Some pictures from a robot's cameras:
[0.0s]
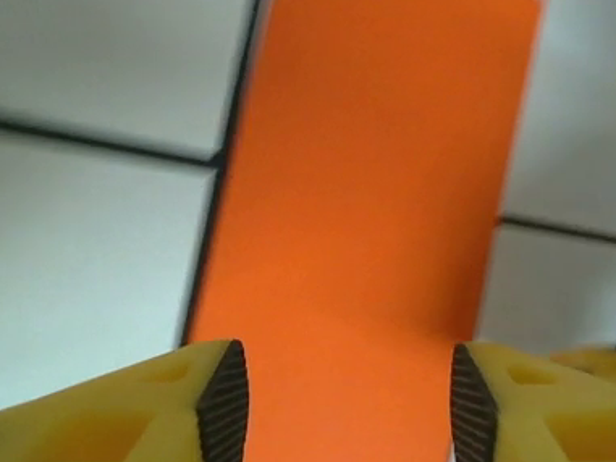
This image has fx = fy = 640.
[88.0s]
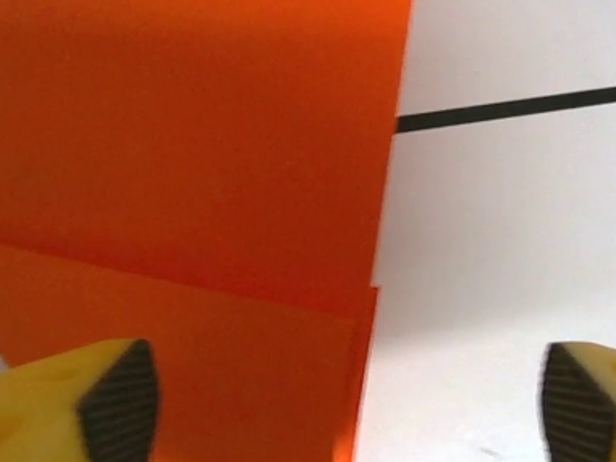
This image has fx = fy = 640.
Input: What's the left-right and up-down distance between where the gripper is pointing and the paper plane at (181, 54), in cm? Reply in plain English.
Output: The move is 3.6 centimetres to the left and 2.7 centimetres up.
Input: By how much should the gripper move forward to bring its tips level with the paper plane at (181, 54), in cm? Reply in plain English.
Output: Estimated 6.4 centimetres.
